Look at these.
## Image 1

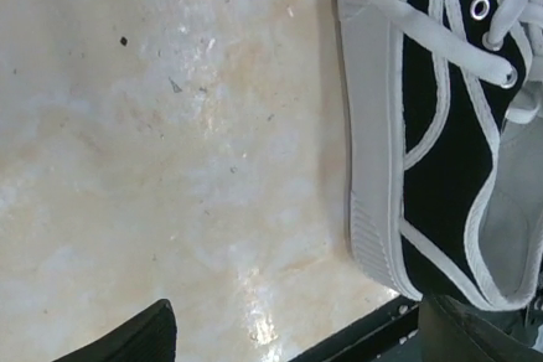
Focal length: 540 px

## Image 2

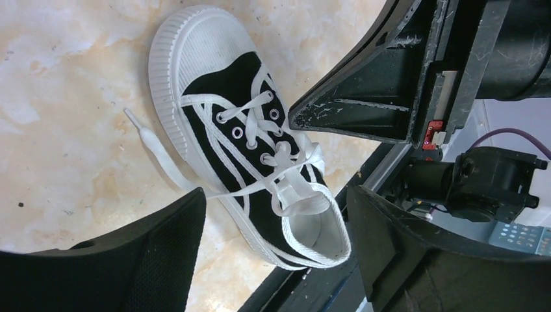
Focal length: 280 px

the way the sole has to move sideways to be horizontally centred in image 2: right.
